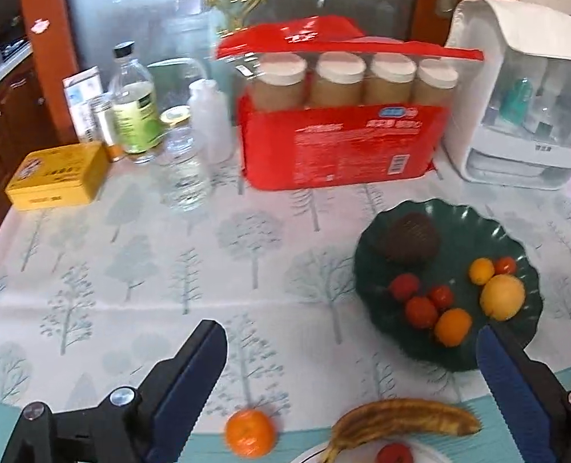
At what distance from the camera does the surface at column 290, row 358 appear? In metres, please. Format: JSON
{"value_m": 0.342}
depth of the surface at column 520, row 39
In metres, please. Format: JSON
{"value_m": 0.314}
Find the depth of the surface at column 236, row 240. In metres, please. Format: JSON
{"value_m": 0.445}
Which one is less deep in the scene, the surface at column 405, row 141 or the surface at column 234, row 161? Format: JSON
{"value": "surface at column 405, row 141"}
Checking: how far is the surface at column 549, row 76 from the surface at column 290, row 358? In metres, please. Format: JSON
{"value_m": 0.515}
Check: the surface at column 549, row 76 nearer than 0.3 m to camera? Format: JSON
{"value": false}
